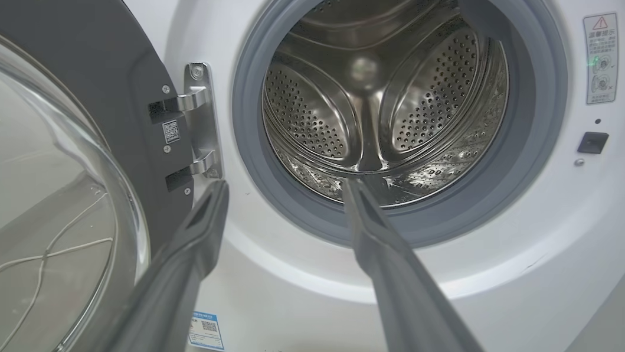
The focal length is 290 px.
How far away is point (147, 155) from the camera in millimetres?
263

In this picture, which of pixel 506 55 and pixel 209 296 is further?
pixel 209 296

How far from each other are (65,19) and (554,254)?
20.56 inches

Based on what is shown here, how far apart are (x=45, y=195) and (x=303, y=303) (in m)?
0.36

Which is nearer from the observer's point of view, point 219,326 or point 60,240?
point 60,240

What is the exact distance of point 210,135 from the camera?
345mm

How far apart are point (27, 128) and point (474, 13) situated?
406mm

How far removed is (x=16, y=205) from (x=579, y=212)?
53.3cm

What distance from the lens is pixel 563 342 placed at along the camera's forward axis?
0.43 m

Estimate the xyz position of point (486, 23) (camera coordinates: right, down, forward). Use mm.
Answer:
(182, -160, 310)

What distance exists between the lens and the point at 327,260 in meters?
0.43

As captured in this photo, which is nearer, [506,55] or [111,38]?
[111,38]

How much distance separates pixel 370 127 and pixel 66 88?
623 millimetres

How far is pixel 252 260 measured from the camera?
41.8 cm

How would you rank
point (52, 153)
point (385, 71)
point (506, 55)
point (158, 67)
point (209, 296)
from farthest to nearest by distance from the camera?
point (385, 71), point (209, 296), point (506, 55), point (158, 67), point (52, 153)

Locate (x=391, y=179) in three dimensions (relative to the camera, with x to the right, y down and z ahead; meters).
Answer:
(0.197, 0.010, 0.750)

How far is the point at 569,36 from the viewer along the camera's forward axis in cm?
26.4

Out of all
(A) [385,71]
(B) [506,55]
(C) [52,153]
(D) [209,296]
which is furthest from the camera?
(A) [385,71]

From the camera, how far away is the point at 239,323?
0.50m

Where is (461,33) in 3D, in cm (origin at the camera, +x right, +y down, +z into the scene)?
(31.4, -30.0, 62.7)

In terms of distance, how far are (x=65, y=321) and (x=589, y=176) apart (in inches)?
21.10

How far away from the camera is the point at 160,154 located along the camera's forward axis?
0.28 meters

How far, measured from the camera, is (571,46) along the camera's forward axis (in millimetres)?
268
